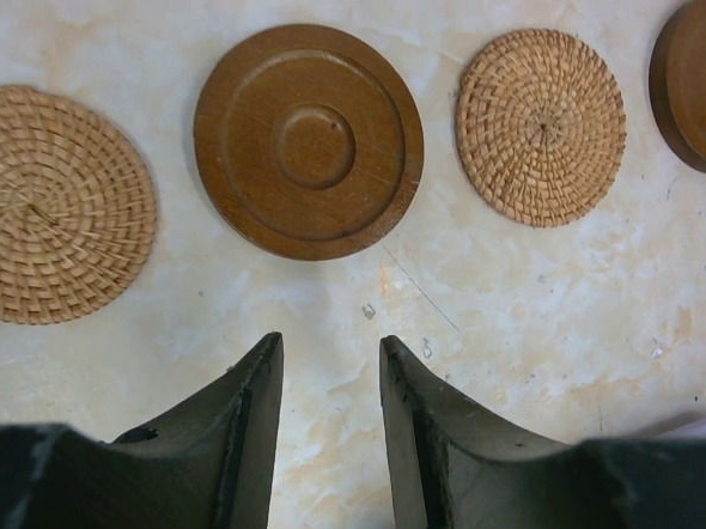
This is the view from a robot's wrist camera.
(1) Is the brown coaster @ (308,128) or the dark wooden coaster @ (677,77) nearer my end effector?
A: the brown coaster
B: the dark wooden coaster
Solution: A
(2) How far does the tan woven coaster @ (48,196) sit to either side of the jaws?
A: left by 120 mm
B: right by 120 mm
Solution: A
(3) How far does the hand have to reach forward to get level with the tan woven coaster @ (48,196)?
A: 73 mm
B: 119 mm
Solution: A
